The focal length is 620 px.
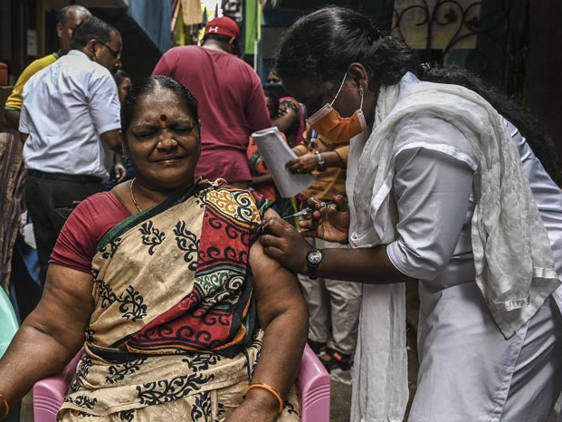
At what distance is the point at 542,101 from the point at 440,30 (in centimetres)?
73

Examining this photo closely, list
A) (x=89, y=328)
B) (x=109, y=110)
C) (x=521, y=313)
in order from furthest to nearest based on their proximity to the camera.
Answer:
(x=109, y=110) → (x=89, y=328) → (x=521, y=313)

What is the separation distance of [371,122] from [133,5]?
7089mm

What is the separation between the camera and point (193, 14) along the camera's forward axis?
11373 mm

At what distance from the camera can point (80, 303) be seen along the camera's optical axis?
1837 millimetres

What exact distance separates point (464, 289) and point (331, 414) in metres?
1.85

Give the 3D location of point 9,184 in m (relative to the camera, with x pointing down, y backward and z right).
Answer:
(-0.14, -3.31, -1.45)

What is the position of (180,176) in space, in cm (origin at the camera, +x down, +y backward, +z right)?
(-11, -189, -31)

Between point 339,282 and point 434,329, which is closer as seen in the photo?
point 434,329

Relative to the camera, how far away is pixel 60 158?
3.42m

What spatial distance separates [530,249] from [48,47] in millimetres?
7196

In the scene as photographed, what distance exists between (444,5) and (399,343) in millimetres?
2556

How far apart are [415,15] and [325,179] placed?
3.72 ft

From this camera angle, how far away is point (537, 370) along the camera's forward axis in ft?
5.24

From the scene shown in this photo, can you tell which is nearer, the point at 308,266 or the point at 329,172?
the point at 308,266

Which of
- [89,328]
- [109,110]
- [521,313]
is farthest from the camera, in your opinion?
[109,110]

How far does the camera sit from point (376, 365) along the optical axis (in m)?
1.73

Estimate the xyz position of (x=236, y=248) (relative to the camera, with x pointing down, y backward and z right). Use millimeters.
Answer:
(111, -1823, -131)

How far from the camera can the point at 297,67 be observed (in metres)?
1.75

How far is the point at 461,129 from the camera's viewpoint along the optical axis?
1440 mm

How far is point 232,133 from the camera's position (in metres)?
3.62

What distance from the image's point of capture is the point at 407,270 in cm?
151

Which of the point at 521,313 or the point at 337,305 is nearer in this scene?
the point at 521,313
